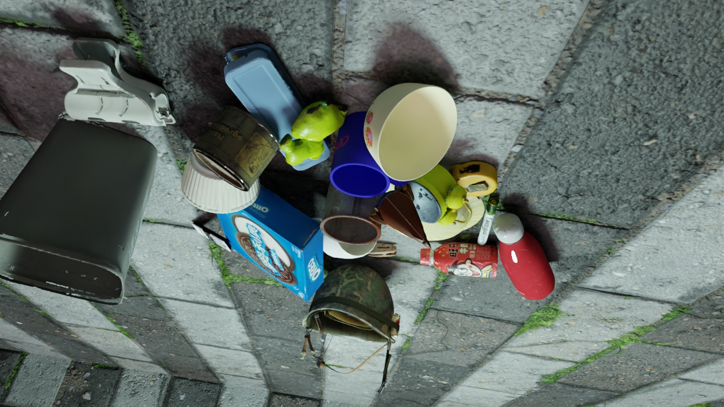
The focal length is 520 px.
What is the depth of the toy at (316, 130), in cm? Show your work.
Edge pixels: (332, 103), (289, 164)
Actual span ≈ 9.7 cm
Apparent span = √((332 - 289)² + (164 - 103)²) = 75 px
Distance from the camera = focal length × actual span / apparent span = 520 × 9.7 / 75 = 67.3 cm
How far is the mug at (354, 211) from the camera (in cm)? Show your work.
Edge pixels: (320, 225), (380, 225)
Actual span ≈ 9.2 cm
Apparent span = 380 - 320 = 60 px
Distance from the camera = focal length × actual span / apparent span = 520 × 9.2 / 60 = 79.7 cm
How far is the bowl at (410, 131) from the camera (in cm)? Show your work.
Edge pixels: (410, 83), (410, 180)
Actual span ≈ 11.8 cm
Apparent span = 180 - 83 = 97 px
Distance from the camera = focal length × actual span / apparent span = 520 × 11.8 / 97 = 63.3 cm
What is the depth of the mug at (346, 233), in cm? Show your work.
Edge pixels: (322, 236), (380, 236)
Actual span ≈ 9.5 cm
Apparent span = 380 - 322 = 58 px
Distance from the camera = focal length × actual span / apparent span = 520 × 9.5 / 58 = 85.2 cm
